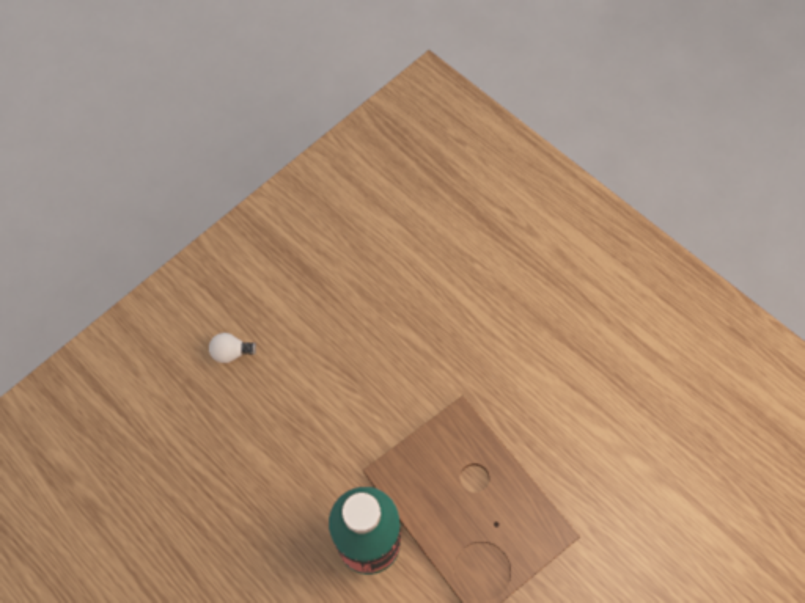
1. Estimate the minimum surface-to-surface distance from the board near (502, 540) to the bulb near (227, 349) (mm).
166 mm
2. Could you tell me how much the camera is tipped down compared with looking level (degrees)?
66 deg
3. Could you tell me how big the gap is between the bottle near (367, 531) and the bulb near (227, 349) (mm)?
193 mm
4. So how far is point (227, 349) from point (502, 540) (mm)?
334 mm
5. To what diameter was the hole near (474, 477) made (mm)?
29 mm
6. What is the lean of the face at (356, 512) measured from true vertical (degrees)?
90 deg
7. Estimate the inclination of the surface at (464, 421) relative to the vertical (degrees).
90 deg
